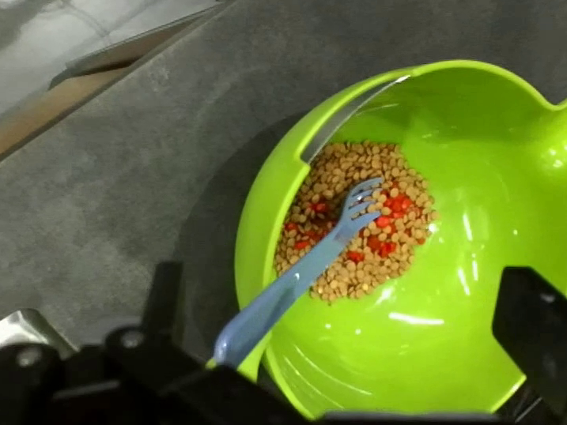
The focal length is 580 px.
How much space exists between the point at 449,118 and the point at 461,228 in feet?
0.242

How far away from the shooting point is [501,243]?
1.123ft

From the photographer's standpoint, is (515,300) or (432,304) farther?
(432,304)

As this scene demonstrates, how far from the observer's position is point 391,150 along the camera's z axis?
0.340 meters

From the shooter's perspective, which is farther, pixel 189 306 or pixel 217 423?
pixel 189 306

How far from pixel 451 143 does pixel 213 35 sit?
0.472 ft

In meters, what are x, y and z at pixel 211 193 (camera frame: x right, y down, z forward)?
(-0.039, -0.010, 0.308)

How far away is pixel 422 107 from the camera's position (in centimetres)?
31.0

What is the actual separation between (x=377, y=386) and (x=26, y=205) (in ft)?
0.687

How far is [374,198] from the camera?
0.331 metres

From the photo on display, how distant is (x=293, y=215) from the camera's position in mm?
317

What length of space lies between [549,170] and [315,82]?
0.131 meters

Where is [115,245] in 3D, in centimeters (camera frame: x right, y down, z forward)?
(-8.5, 1.7, 28.8)

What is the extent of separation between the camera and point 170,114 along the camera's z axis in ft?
0.955

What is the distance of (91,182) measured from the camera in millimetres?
277

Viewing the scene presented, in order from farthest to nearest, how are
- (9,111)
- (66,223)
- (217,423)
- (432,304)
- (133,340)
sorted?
(9,111), (432,304), (66,223), (133,340), (217,423)

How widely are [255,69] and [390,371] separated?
0.612 ft

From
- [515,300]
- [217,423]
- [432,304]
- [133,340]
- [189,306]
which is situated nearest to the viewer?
[217,423]

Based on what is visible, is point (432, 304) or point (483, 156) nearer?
point (483, 156)

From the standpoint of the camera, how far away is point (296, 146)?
0.245m

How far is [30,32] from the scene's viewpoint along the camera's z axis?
1.000 m

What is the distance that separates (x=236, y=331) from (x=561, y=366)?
10.4 centimetres

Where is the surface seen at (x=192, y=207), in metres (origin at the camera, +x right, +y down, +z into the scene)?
(-0.048, -0.003, 0.305)
